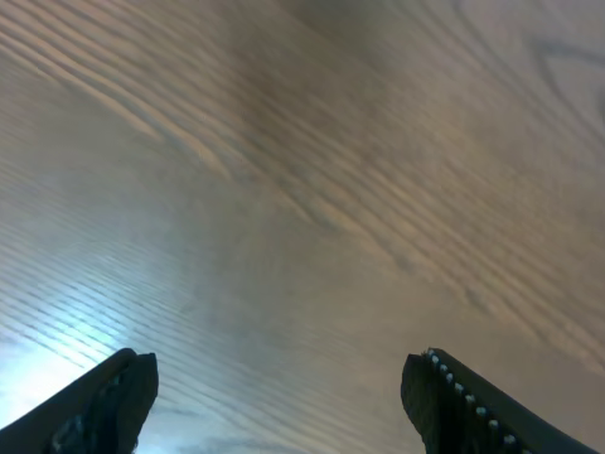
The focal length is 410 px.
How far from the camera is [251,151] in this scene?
33.0 cm

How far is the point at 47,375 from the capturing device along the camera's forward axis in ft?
0.969

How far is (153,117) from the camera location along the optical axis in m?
0.308

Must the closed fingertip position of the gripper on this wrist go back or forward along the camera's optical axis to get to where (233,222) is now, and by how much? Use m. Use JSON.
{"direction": "forward", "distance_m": 0.233}

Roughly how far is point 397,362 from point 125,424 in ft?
1.067

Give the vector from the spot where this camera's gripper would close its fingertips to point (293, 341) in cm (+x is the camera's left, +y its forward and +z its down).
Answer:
(0.3, 25.1, 6.3)

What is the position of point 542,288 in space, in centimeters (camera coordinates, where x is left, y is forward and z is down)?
(-23.7, 41.5, 6.1)

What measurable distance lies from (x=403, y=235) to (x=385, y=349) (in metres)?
0.104

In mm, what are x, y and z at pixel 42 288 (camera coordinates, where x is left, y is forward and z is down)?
(193, 292, 45)

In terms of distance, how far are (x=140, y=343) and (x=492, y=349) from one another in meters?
0.322

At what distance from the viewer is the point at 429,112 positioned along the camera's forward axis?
0.373m

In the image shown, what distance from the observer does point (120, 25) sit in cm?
29.9

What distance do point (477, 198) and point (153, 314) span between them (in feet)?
1.000

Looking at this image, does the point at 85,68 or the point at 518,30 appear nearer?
the point at 85,68

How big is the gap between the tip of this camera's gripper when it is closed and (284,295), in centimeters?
24.9

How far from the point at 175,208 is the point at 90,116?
0.302ft

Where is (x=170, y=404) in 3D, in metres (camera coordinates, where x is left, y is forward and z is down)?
(0.106, 0.321, 0.142)

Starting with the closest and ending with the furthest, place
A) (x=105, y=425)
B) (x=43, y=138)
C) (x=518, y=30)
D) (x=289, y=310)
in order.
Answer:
(x=105, y=425)
(x=43, y=138)
(x=289, y=310)
(x=518, y=30)

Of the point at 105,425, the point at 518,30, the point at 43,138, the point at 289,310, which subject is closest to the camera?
the point at 105,425

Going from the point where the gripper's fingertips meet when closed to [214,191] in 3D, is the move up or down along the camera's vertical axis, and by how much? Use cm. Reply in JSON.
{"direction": "up", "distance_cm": 6.2}

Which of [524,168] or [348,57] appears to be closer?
[348,57]

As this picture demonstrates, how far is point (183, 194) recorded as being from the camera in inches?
12.47

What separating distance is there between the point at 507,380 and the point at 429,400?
0.377m

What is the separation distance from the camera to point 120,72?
0.986ft

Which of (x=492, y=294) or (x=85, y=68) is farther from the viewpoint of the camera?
(x=492, y=294)

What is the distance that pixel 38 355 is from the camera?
11.54 inches

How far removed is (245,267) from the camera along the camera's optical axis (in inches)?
13.09
